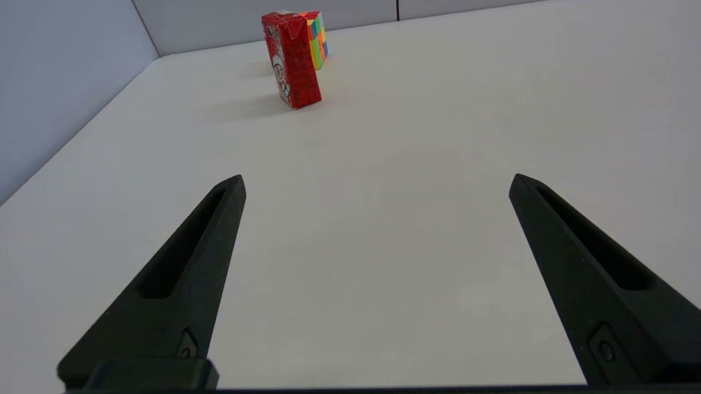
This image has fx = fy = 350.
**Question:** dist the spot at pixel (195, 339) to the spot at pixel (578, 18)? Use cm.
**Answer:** The distance is about 60.5 cm.

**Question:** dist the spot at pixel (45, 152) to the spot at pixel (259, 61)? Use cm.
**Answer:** The distance is about 27.9 cm.

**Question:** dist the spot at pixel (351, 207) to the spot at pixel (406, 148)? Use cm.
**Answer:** The distance is about 8.2 cm.

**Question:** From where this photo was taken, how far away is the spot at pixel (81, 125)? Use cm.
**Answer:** Close to 41.9 cm.

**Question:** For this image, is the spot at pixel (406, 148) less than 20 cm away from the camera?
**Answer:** No.

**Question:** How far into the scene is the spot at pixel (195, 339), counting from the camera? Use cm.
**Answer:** About 7.8 cm.

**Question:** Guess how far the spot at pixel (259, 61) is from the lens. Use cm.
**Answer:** Close to 50.7 cm.

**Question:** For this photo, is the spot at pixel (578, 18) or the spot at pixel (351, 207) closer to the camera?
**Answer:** I'd say the spot at pixel (351, 207).

